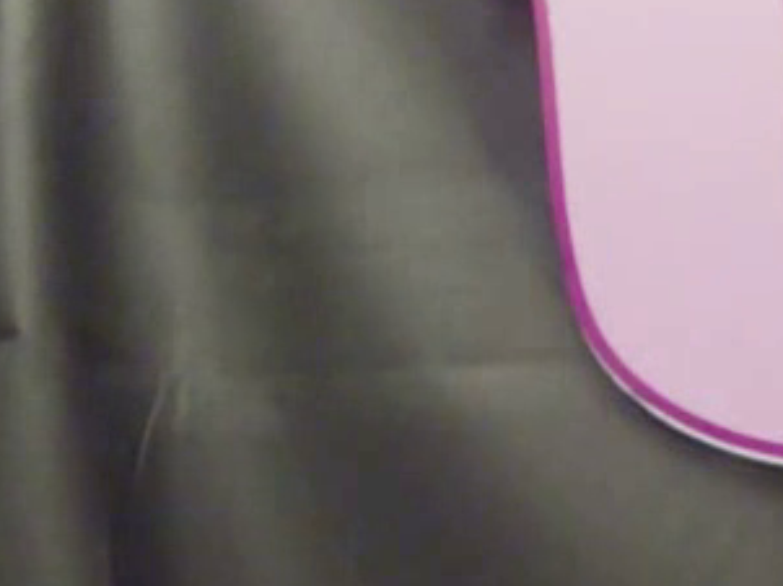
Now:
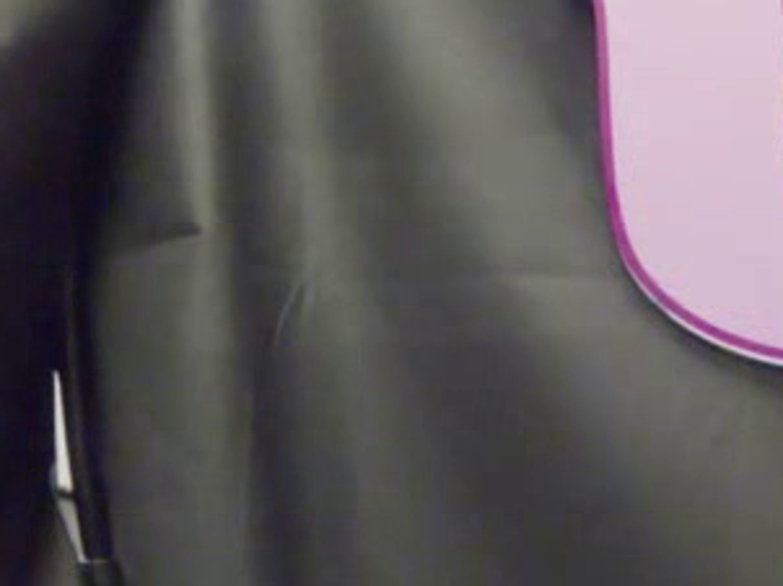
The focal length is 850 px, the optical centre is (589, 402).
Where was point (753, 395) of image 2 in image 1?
[765, 507]
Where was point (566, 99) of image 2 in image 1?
[501, 125]
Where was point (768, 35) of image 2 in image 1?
[768, 26]
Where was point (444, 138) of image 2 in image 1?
[342, 181]
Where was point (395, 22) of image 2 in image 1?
[276, 30]
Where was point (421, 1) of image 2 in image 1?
[308, 2]
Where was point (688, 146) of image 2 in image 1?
[666, 180]
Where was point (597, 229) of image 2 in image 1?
[549, 299]
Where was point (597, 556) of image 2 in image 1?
out of view
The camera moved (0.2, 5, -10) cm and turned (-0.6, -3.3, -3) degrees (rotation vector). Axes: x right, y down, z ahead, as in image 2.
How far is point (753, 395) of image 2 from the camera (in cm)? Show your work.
In image 1: (765, 507)
Lens distortion: too large to triangulate
Estimated depth ≈ 41.4 cm
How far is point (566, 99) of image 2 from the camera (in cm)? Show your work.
In image 1: (501, 125)
Lens distortion: too large to triangulate
Estimated depth ≈ 40.9 cm
